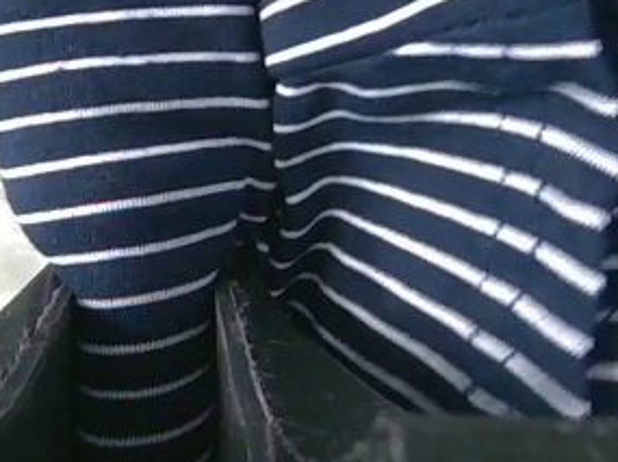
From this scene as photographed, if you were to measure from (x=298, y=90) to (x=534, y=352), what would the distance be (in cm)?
4.3

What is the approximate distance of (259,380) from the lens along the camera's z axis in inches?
3.51

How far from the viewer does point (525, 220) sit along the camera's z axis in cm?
9.9

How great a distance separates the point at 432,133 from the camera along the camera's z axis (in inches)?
4.22

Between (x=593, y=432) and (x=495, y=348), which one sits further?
(x=495, y=348)

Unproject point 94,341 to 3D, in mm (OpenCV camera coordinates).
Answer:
(-30, 15, 116)

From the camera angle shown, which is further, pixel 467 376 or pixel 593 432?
pixel 467 376

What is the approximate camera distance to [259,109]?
0.114 metres

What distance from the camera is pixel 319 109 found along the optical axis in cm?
11.4

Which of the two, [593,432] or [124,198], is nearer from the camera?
[593,432]

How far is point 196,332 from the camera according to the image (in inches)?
4.73

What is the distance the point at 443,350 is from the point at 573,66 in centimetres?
3.6

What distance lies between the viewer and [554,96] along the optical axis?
9.7 centimetres

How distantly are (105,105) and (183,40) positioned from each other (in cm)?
1.3

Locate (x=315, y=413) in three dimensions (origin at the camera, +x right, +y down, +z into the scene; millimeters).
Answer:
(0, 16, 80)

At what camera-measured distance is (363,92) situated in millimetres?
109

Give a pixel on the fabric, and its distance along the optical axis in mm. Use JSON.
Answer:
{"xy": [387, 79], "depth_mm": 106}
